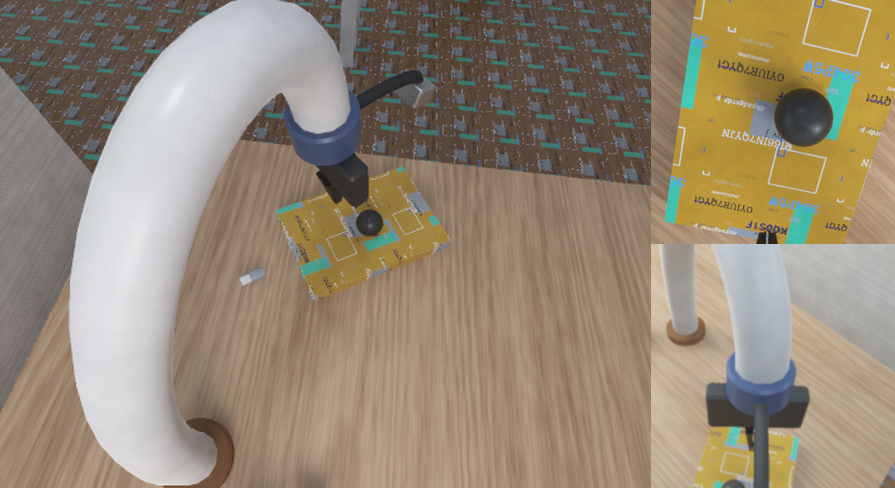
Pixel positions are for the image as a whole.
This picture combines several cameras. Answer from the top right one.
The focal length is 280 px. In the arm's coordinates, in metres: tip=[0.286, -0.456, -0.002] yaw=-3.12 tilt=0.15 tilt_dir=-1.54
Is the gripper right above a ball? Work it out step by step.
Ball: pixel (804, 117)
Where the gripper would land: (768, 165)
Gap right in the image: about 0.024 m
Gap up in the image: about 0.053 m
Image right, in the arm's axes = (cos(yaw), sin(yaw)) = (cos(-3.12), sin(-3.12)) = (-1.000, -0.022)
Image up, in the arm's axes = (-sin(yaw), cos(yaw)) = (0.022, -1.000)
Move = gap right * image right + gap up * image up = 0.024 * (-1.000, -0.022) + 0.053 * (0.022, -1.000) = (-0.023, -0.054) m
Goal = tip + move = (0.286, -0.456) + (-0.023, -0.054) = (0.263, -0.510) m
Length of the move = sqrt((-0.023)^2 + (-0.054)^2) = 0.059 m
Lined up (within 0.02 m)? 0.059 >= 0.02, so no
